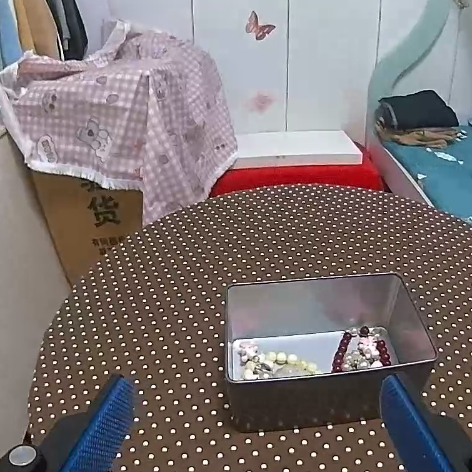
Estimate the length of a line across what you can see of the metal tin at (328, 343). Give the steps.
Real span ~ 11.6 cm
Edges: (324, 278), (334, 423)
Span in the image = sqrt((334 - 324)**2 + (423 - 278)**2) = 145 px
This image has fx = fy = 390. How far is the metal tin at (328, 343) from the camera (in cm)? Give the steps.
Depth = focal length * real span / span in the image = 390 * 11.6 / 145 = 31.2 cm
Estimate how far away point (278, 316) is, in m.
0.333
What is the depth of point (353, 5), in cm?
133.7
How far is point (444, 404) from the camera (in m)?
0.285
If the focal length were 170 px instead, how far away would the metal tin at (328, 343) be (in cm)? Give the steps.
Depth = focal length * real span / span in the image = 170 * 11.6 / 145 = 13.6 cm
